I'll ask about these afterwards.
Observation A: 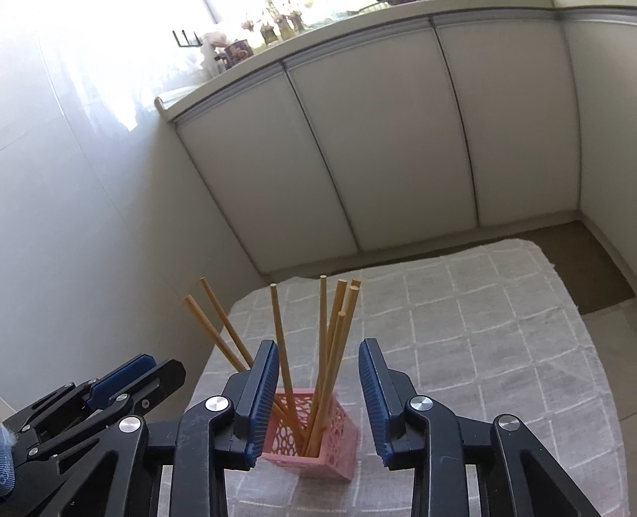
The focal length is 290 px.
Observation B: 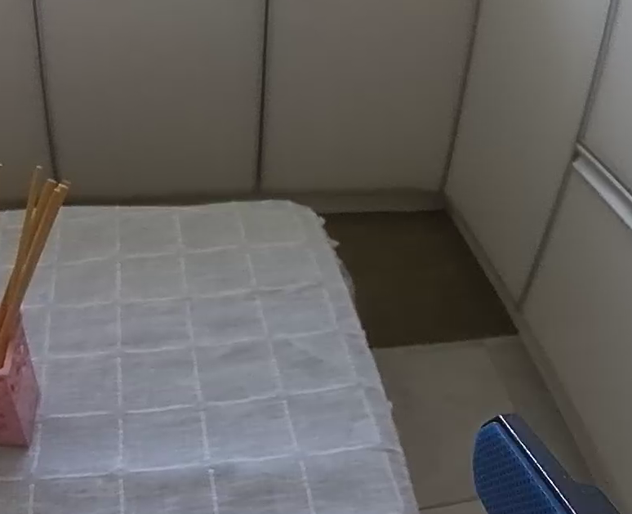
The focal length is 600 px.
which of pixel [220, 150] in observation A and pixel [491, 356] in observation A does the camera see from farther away pixel [220, 150] in observation A
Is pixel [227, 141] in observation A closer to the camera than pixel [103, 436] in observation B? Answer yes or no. no
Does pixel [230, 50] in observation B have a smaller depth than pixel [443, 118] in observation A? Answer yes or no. no
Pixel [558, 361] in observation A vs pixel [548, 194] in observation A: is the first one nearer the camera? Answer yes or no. yes
